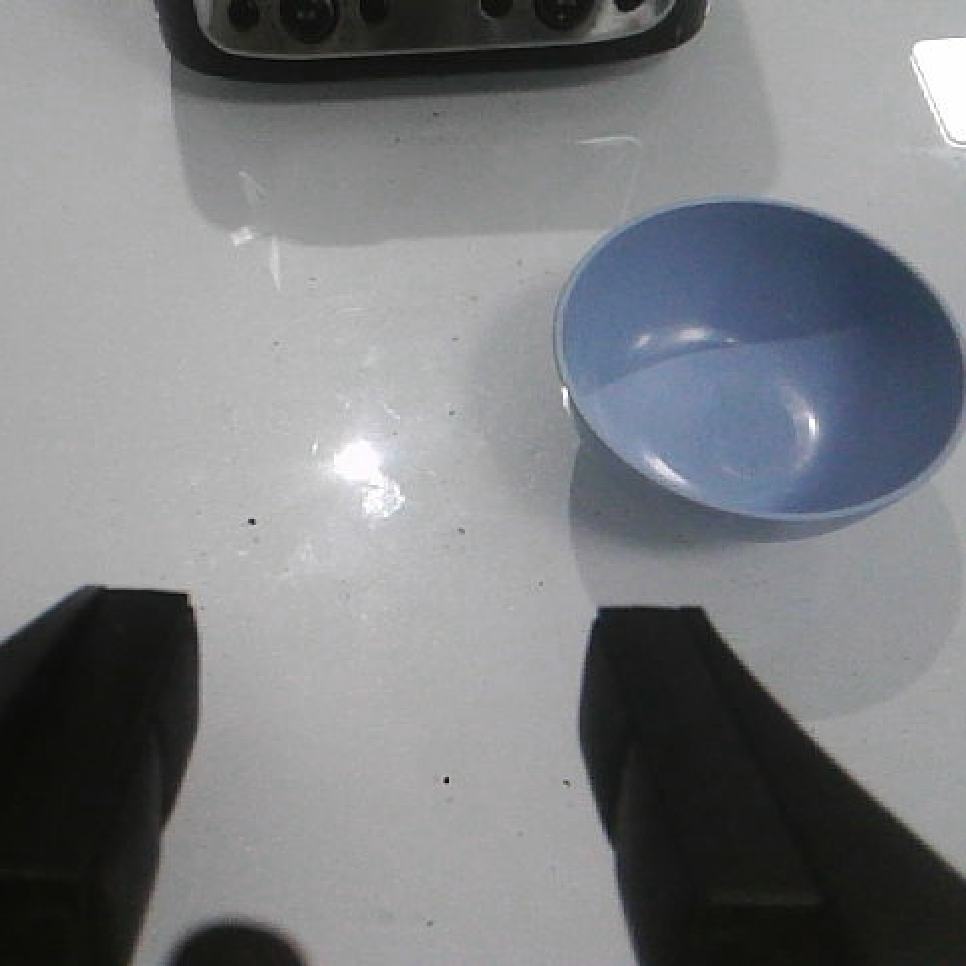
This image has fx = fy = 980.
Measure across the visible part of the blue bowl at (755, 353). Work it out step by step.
Physical size ≈ 13.2 cm
Edge pixels: (578, 267), (947, 452)
Size in pixels = sqrt((947 - 578)^2 + (452 - 267)^2) = 413 px
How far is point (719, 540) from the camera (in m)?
0.358
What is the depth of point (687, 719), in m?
0.090
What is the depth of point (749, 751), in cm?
8.6
